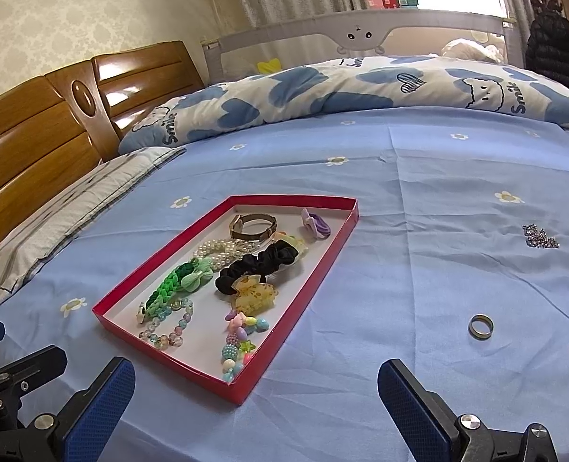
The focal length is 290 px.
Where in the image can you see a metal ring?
(481, 327)

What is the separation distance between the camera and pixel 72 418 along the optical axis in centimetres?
5.3

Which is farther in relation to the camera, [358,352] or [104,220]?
[104,220]

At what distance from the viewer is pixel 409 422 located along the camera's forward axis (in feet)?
0.248

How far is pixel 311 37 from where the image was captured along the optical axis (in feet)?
4.611

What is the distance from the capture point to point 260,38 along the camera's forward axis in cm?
149.1

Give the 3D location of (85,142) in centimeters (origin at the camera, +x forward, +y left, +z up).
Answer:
(97.0, 80.3, 40.7)

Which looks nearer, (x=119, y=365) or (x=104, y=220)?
(x=119, y=365)

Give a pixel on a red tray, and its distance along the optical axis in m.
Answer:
(315, 277), 0.267 m

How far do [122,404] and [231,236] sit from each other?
12.46 inches

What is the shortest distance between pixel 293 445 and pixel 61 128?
1273 millimetres

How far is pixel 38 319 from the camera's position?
0.304 meters

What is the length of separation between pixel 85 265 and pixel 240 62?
165.9 cm

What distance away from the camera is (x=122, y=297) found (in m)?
0.301

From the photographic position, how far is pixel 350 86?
0.851 metres

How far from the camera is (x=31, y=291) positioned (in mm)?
392

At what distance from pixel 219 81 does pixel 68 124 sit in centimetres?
108.2

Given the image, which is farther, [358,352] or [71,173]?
[71,173]

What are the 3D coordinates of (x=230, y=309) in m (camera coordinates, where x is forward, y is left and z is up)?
(0.273, 0.052, -0.075)
